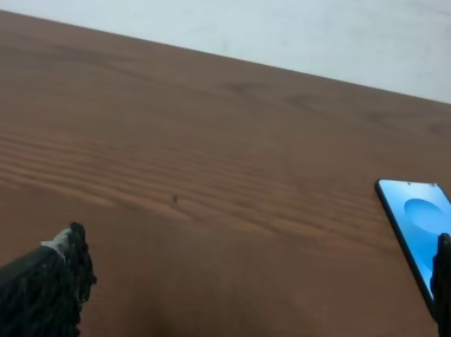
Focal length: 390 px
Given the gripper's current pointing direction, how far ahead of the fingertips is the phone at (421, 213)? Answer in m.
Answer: 0.220 m.
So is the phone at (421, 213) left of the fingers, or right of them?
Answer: Right.
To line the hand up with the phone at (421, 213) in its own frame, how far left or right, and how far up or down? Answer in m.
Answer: 0.148 m right / 0.164 m down.
